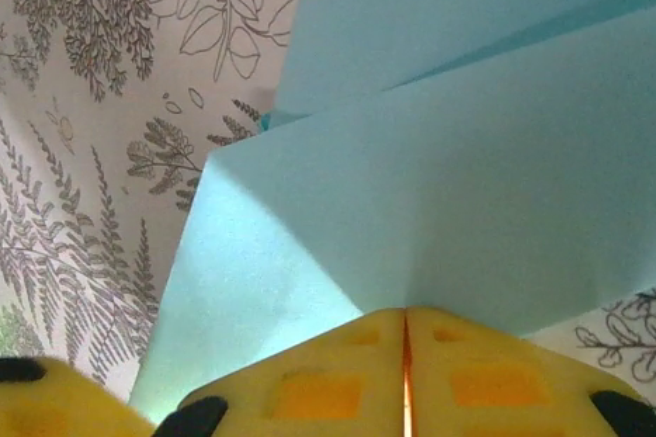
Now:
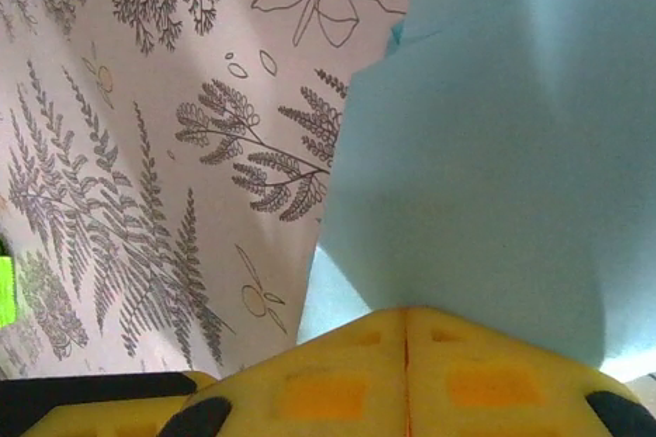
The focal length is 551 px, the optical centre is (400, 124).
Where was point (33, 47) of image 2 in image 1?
[2, 106]
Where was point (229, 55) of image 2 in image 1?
[166, 95]
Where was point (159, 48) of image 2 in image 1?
[109, 95]
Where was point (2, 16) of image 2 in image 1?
out of view
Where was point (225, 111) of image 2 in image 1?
[166, 145]
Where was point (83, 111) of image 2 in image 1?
[48, 160]
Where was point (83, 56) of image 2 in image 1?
[46, 110]
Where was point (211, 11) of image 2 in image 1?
[149, 59]
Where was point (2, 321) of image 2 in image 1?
out of view
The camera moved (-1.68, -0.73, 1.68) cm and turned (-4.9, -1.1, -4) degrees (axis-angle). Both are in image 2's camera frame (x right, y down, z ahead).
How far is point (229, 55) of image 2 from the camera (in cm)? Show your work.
Same point in image 1: (166, 95)
Lens distortion: small
Without the rotation = (166, 95) rotated by (4.9, 1.1, 4) degrees = (180, 32)
Shift in x = 180 - 229 = -49 px
Pixels from centre = 180 - 400 = -220 px
Depth = (focal length · move right - pixels from centre · move ahead) / shift = (551 · (-1.68) - (-220) · 1.68) / (-49) = (-925.68 - (-369.6)) / (-49) = -556.08 / (-49) = 11.3 cm
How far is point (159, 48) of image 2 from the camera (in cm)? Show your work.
Same point in image 1: (109, 95)
Lens distortion: small
Without the rotation = (109, 95) rotated by (4.9, 1.1, 4) degrees = (124, 28)
Shift in x = 124 - 159 = -35 px
Pixels from centre = 124 - 400 = -276 px
Depth = (focal length · move right - pixels from centre · move ahead) / shift = (551 · (-1.68) - (-276) · 1.68) / (-35) = (-925.68 - (-463.68)) / (-35) = -462 / (-35) = 13.2 cm
